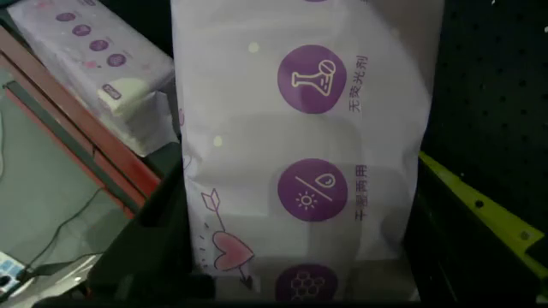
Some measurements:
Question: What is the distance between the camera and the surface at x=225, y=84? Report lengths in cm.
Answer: 8.1 centimetres

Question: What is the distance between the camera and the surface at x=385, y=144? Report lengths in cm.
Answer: 8.4 centimetres

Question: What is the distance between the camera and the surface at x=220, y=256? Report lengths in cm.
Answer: 8.6 centimetres

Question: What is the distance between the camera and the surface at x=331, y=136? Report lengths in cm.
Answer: 8.1 centimetres

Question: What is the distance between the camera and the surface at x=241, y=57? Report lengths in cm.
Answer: 8.0 centimetres

